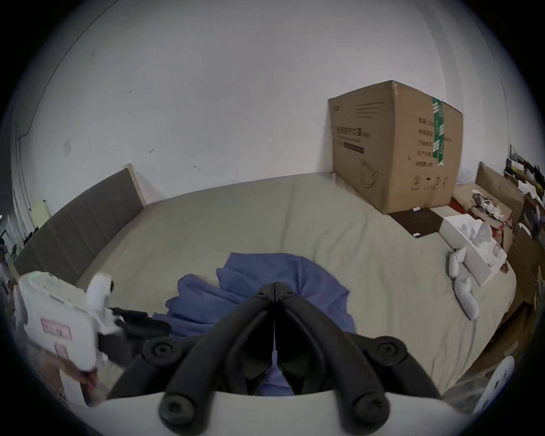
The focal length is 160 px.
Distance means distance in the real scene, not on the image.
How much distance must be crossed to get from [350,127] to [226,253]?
0.79 metres

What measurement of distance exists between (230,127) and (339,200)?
760mm

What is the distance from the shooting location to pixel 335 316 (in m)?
0.26

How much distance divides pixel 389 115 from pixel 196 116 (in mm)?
1023

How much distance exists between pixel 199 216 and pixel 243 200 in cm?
22.7

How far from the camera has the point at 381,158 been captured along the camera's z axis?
19.19 inches

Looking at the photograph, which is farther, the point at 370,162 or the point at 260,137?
the point at 260,137

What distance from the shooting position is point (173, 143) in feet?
2.90

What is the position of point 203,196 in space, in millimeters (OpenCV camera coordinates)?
(-434, -138, 944)

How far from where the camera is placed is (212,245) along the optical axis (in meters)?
0.51

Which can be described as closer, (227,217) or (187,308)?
(187,308)

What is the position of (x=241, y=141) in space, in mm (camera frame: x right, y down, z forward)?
(-196, -481, 924)

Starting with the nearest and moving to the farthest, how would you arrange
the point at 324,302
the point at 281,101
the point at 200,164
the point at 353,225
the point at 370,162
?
the point at 324,302 → the point at 353,225 → the point at 370,162 → the point at 281,101 → the point at 200,164

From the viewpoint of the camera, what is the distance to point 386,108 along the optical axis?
368 millimetres

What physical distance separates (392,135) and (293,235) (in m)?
0.48

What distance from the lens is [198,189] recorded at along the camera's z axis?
41.79 inches

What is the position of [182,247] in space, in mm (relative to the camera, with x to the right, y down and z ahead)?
(-323, 106, 515)

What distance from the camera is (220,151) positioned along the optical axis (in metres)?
0.95

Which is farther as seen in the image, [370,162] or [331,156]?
[331,156]

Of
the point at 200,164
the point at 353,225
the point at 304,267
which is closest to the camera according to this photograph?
the point at 304,267

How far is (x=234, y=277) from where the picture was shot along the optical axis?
0.37 m

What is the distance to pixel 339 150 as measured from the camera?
855mm

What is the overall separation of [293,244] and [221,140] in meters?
0.82
